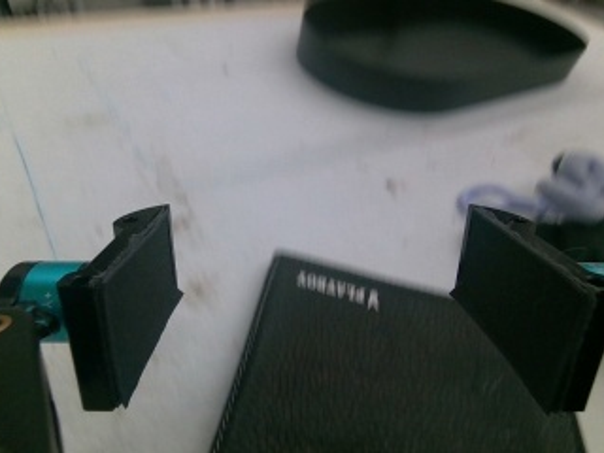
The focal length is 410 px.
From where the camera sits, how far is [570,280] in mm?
73

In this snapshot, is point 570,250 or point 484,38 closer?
point 570,250

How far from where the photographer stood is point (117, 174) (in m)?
0.205

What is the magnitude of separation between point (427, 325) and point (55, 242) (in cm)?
15.6

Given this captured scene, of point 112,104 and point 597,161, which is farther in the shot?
point 112,104

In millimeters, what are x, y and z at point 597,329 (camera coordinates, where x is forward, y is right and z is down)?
(70, 49, 17)

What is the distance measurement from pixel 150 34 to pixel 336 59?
156mm

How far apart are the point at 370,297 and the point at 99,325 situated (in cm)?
11.2

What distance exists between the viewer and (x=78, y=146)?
215 millimetres

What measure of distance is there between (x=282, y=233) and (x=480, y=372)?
0.100m

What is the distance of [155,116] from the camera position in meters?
0.246

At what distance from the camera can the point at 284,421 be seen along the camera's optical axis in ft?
0.401

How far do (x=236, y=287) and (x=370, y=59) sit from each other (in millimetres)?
266

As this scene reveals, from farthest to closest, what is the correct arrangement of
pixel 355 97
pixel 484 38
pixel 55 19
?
pixel 484 38, pixel 55 19, pixel 355 97

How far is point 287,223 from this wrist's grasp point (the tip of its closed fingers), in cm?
8.9

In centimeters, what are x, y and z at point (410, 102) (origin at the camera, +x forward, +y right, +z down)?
(29.0, 7.5, -8.7)

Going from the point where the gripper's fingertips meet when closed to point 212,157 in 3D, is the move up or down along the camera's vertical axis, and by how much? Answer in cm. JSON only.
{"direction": "up", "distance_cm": 4.6}

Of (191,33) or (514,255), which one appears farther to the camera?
(191,33)

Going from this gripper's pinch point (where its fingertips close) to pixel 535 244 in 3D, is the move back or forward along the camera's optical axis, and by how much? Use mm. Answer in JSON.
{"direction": "back", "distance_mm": 30}

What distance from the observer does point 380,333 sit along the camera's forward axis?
150mm

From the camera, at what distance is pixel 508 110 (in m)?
0.332

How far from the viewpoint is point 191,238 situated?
184 millimetres

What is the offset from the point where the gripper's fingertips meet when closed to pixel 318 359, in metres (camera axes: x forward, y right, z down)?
(0.025, 0.001, 0.037)

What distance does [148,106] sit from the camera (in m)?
0.251

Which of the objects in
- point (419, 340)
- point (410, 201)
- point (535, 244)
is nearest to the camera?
point (535, 244)

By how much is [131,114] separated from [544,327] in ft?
0.783

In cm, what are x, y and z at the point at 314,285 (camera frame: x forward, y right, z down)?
(16.0, 0.5, 2.3)
